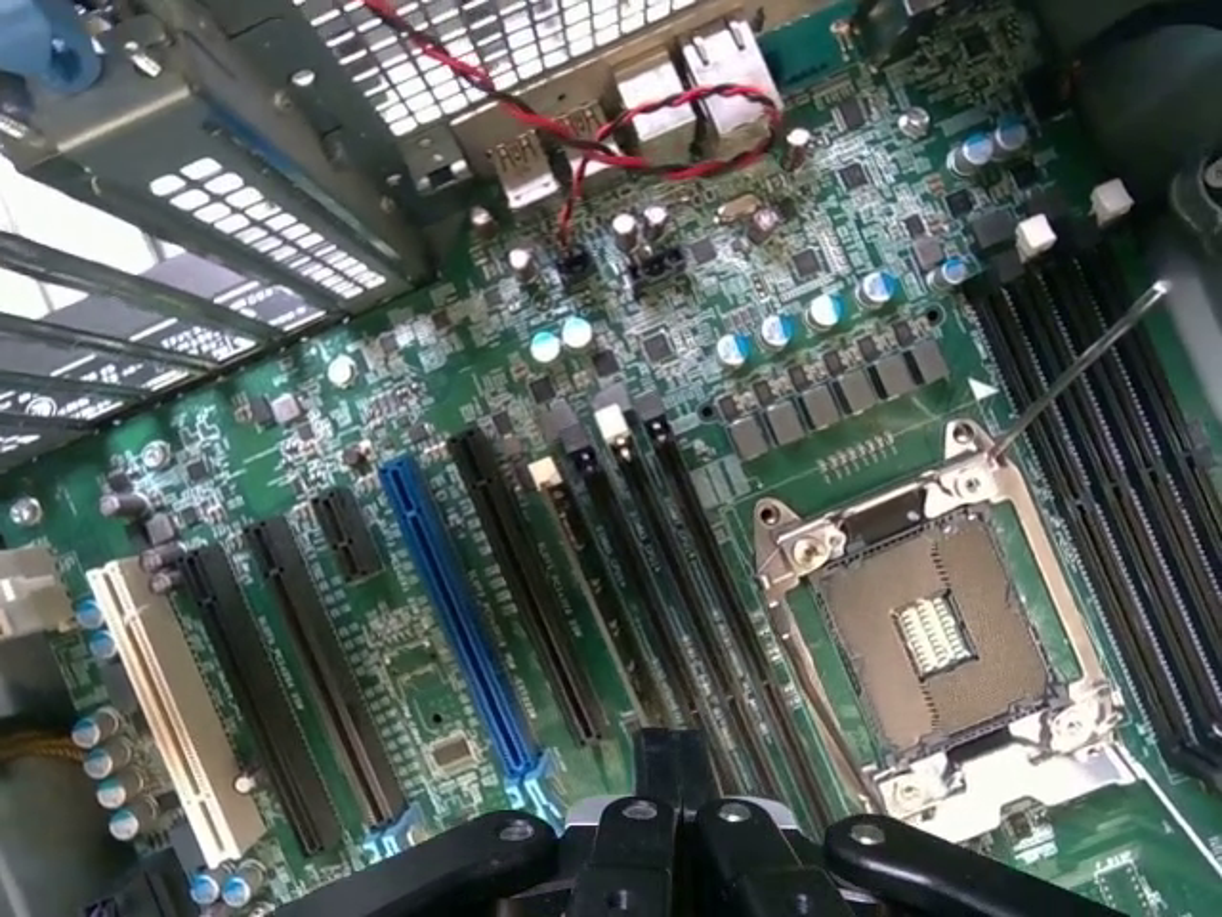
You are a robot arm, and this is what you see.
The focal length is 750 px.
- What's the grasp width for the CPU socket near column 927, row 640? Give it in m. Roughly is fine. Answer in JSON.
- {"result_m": 0.08}
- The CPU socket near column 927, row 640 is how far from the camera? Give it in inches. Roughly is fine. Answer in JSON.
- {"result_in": 8}
